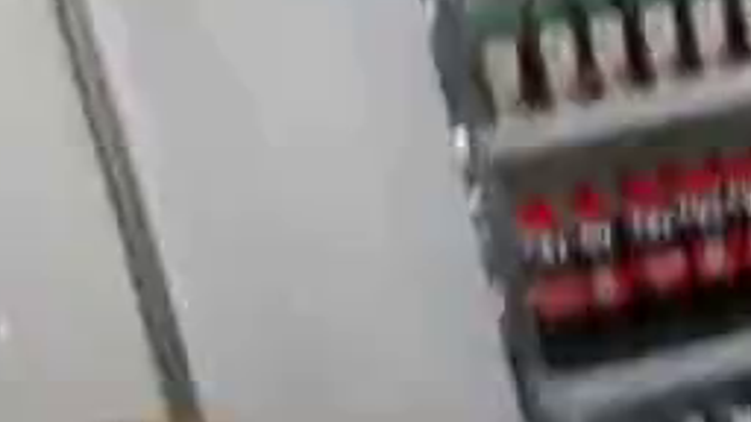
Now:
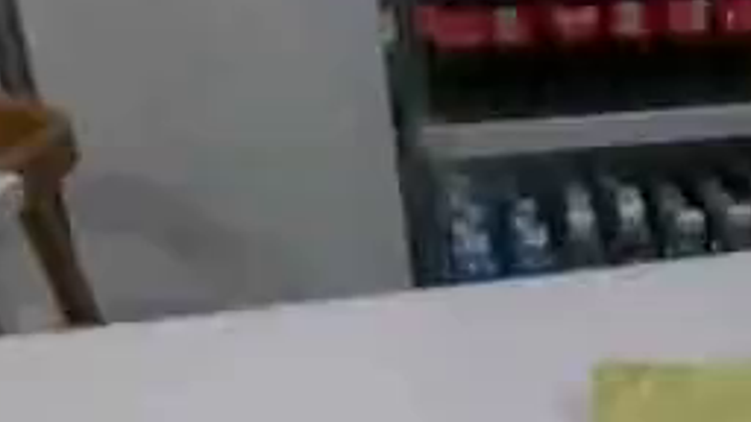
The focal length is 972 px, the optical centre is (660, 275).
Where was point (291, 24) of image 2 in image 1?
[414, 311]
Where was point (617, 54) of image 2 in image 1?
[707, 289]
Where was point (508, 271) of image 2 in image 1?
out of view
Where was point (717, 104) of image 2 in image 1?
out of view
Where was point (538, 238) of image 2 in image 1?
out of view
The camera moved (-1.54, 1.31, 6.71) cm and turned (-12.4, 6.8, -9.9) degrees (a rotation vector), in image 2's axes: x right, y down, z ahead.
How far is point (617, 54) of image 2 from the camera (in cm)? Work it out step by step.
Match in image 1: (707, 289)
Lens distortion: small
Without the rotation = (707, 289) rotated by (12.4, -6.8, 9.9) degrees = (607, 75)
Parallax in y = 75 - 54 = 21 px
Pixels from centre = 75 - 275 = -200 px
Depth = (focal length * move down - pixels from centre * move ahead) / parallax = (972 * 1.31 - (-200) * 6.71) / 21 = (1273.32 - (-1342)) / 21 = 2615.32 / 21 = 124.5 cm
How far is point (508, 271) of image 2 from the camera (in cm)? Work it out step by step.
Match in image 1: out of view, so can't triangulate
Depth by eye ≈ 129.8 cm
